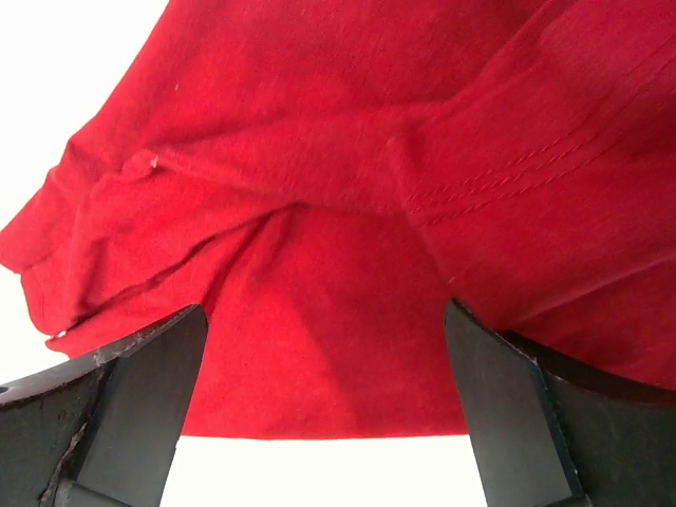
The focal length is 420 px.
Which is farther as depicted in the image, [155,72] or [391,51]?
[155,72]

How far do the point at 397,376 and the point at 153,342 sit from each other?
9.9cm

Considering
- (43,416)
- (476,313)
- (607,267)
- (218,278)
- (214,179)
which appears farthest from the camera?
(218,278)

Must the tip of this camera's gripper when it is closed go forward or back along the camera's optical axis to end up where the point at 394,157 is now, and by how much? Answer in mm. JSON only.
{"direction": "back", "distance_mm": 23}

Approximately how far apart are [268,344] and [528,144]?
151mm

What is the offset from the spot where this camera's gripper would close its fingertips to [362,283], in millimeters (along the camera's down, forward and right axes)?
(-9, 13, 14)

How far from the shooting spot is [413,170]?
124 millimetres

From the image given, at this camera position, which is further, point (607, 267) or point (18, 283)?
point (18, 283)

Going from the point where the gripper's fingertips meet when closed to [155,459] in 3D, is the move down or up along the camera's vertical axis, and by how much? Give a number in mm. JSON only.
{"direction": "down", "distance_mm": 34}

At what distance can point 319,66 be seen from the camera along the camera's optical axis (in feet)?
0.445

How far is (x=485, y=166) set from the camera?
11.4 centimetres

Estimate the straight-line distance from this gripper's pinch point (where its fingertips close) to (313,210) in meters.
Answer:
0.039

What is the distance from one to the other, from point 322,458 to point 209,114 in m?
0.191

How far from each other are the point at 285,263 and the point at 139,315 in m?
0.136

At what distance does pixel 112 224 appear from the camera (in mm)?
221

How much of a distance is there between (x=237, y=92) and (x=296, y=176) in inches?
1.66

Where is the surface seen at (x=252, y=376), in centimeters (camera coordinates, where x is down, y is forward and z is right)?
(6.5, 22.5, -4.7)

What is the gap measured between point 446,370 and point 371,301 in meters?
0.038

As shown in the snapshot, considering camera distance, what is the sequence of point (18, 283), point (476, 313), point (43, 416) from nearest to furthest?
point (43, 416), point (476, 313), point (18, 283)

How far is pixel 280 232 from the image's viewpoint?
17.5cm

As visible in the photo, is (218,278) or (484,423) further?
(218,278)

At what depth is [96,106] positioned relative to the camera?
21.6 cm

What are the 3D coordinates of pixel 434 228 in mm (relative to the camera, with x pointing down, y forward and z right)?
(-8, 127, 29)

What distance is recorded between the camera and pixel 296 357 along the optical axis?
7.95 inches

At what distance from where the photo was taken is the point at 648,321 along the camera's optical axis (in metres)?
0.108

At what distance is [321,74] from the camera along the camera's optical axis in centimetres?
13.7

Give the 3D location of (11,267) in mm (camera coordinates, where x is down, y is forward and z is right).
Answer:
(9, 342, -273)
